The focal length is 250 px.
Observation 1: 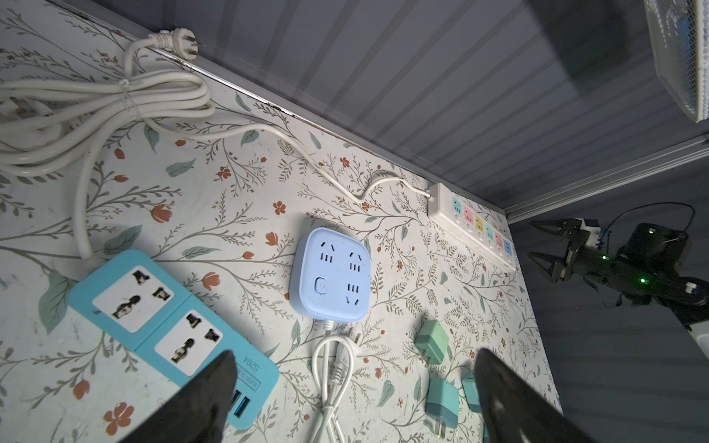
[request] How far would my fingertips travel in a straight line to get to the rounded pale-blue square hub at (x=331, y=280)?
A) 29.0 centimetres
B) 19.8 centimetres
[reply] B
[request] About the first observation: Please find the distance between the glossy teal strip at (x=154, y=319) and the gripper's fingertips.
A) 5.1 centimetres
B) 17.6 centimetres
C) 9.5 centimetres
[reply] B
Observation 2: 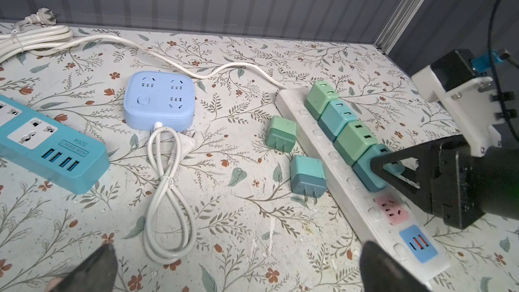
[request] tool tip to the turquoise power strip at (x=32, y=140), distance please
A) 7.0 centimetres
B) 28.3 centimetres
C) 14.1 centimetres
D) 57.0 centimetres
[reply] B
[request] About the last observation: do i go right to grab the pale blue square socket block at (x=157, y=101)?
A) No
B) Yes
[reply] A
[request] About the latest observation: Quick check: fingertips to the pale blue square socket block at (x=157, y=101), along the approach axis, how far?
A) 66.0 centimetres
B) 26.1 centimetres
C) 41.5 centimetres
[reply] B
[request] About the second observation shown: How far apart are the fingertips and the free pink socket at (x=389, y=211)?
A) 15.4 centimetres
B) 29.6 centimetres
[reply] B
